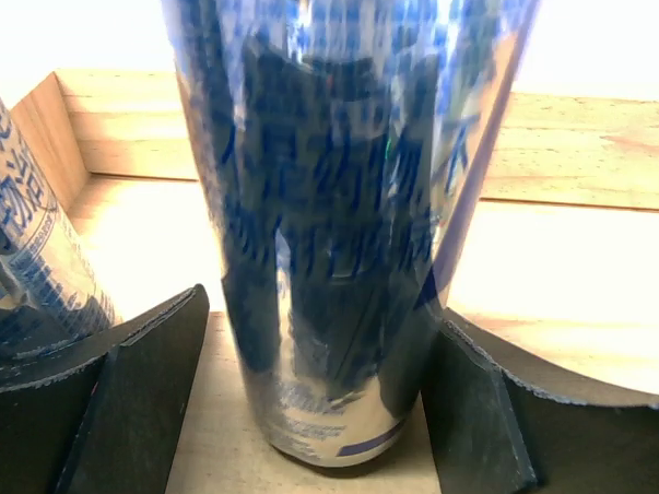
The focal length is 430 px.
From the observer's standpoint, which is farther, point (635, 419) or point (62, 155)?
point (62, 155)

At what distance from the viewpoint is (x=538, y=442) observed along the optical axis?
0.061 meters

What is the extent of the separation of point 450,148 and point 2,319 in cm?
9.4

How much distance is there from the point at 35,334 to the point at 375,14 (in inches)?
3.83

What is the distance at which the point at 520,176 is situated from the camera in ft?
0.638

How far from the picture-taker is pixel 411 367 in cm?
9.8

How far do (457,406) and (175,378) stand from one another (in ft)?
0.248

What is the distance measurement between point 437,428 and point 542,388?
5.3 cm

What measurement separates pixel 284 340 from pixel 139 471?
0.164 ft

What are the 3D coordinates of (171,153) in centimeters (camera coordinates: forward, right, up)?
(19.5, -7.3, 4.3)

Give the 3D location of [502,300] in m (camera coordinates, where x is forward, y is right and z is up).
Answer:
(0.164, 0.066, -0.020)

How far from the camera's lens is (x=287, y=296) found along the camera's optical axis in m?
0.076

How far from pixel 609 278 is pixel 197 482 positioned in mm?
170

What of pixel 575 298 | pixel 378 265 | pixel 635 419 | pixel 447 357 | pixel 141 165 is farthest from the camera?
pixel 141 165

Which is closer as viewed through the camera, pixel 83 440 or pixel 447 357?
pixel 83 440

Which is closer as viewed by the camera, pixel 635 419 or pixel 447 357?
pixel 635 419

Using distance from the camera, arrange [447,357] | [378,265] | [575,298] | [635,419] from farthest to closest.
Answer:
1. [575,298]
2. [447,357]
3. [378,265]
4. [635,419]

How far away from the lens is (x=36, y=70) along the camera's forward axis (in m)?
0.172

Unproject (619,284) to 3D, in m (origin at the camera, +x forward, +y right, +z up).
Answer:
(0.173, 0.117, -0.015)

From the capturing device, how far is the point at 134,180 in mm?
203

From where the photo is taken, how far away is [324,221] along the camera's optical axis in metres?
0.065

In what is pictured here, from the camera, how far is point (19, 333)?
0.091m

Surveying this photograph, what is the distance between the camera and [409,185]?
0.207 feet
